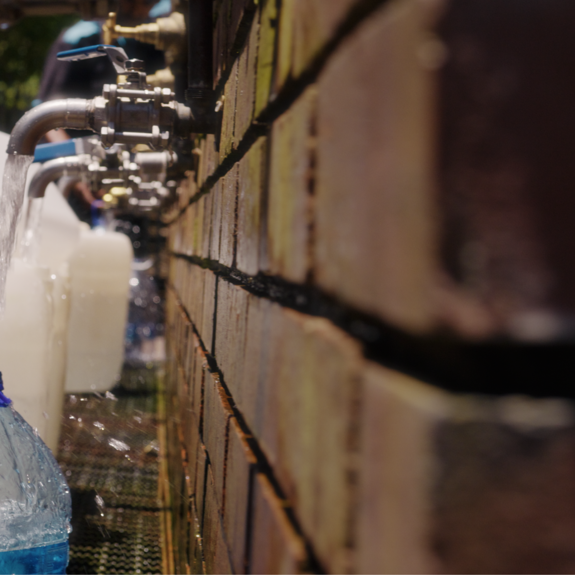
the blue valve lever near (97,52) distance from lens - 135.5 cm
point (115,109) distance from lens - 129.6 cm
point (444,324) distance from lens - 59.3 cm
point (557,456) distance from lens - 58.4 cm
